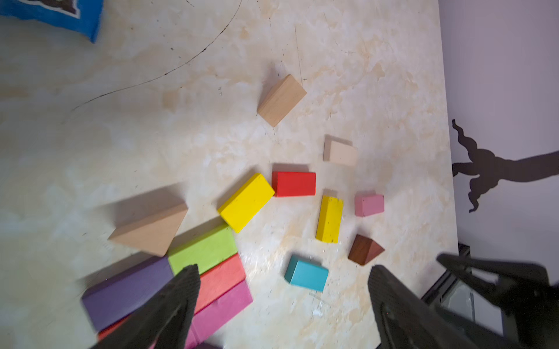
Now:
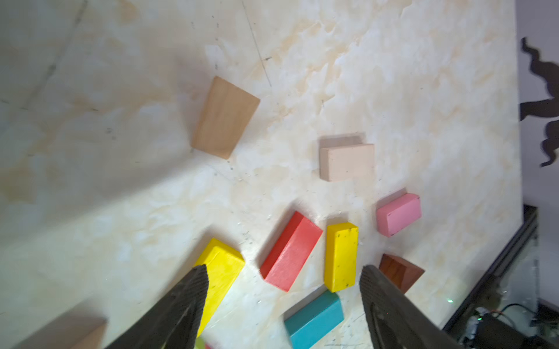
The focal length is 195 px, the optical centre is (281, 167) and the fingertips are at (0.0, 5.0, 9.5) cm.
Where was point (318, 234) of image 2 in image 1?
[317, 196]
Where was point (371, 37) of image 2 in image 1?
[361, 86]
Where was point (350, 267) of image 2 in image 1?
[335, 227]
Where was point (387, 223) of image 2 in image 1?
[361, 206]
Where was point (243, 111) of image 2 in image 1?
[295, 97]
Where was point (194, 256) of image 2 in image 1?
[243, 181]
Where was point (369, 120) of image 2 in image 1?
[355, 134]
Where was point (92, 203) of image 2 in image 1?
[200, 123]
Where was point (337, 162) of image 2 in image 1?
[335, 149]
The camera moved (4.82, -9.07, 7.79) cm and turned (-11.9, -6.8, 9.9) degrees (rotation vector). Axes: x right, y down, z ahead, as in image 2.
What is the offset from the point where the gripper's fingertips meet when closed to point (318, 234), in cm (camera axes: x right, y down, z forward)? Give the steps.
Same point in image 1: (317, 196)
Lens distortion: small
Corrected for the turn = (317, 196) rotated by (11.9, 6.8, -9.9) degrees = (342, 147)
Parallax in y = 147 - 234 = -87 px
Pixels from centre = 147 - 167 = -20 px
Depth = (focal length * move down - pixels from centre * move ahead) / parallax = (195 * (-9.07) - (-20) * 7.79) / (-87) = (-1768.65 - (-155.8)) / (-87) = -1612.85 / (-87) = 18.5 cm
Right of the camera ~ 3.6 cm
Down from the camera ~ 6.0 cm
From the fingertips = (right, down, depth) - fingertips = (3.6, 6.0, 18.5) - (0.0, 5.0, 9.5) = (3.6, 1.0, 9.0) cm
Between the fingers? no
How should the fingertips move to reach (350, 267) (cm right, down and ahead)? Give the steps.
Same point in image 1: (335, 227)
Lens distortion: small
Corrected for the turn = (335, 227) rotated by (11.9, 6.8, -9.9) degrees = (365, 174)
Parallax in y = 174 - 267 = -93 px
Pixels from centre = 174 - 167 = 7 px
Depth = (focal length * move down - pixels from centre * move ahead) / parallax = (195 * (-9.07) - 7 * 7.79) / (-93) = (-1768.65 - 54.53) / (-93) = -1823.18 / (-93) = 19.6 cm
Right of the camera ~ 7.0 cm
Down from the camera ~ 9.4 cm
From the fingertips = (right, down, depth) - fingertips = (7.0, 9.4, 19.6) - (0.0, 5.0, 9.5) = (7.0, 4.4, 10.1) cm
Between the fingers? no
